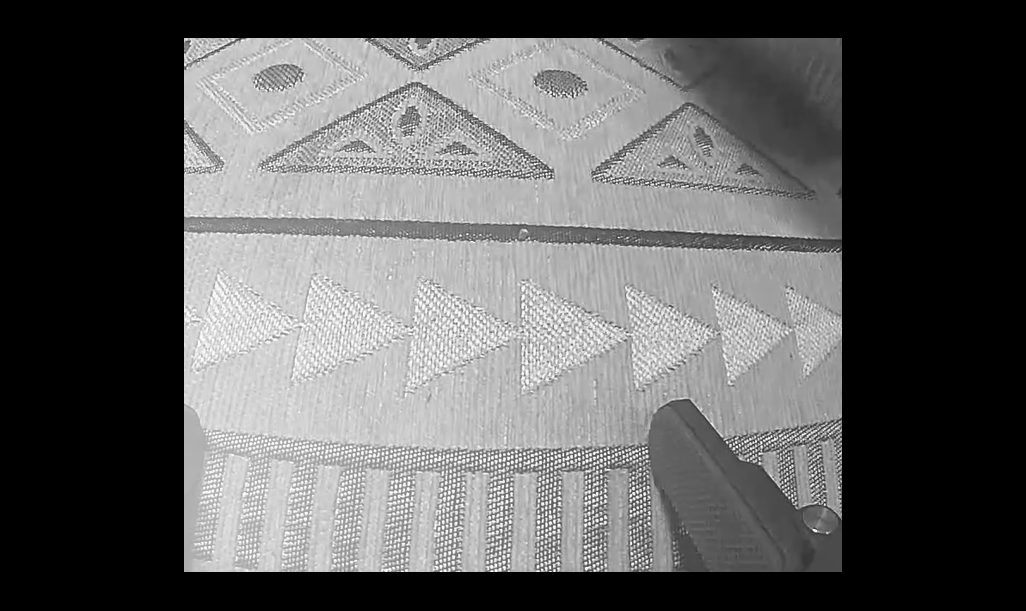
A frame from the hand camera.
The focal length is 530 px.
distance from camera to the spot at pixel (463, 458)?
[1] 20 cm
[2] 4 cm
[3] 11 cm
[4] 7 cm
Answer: 3
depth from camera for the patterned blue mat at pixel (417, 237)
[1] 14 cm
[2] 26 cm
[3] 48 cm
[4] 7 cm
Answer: 1
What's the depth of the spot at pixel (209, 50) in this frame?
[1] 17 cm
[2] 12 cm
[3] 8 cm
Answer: 1
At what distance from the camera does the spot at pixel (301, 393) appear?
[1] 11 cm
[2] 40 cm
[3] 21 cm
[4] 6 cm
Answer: 1
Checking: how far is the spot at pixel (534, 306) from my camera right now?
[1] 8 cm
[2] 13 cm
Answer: 2
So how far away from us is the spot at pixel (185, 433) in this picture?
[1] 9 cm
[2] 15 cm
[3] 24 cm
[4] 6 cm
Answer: 1
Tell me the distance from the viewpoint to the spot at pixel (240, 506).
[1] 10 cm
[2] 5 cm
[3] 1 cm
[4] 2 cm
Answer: 1
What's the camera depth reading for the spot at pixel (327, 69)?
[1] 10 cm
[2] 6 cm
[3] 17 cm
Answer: 3
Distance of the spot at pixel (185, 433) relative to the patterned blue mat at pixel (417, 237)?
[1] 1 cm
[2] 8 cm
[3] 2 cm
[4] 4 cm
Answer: 2
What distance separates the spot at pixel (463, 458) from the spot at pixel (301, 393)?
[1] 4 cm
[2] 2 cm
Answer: 1
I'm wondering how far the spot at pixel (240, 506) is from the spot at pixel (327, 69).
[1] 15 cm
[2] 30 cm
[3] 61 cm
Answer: 1
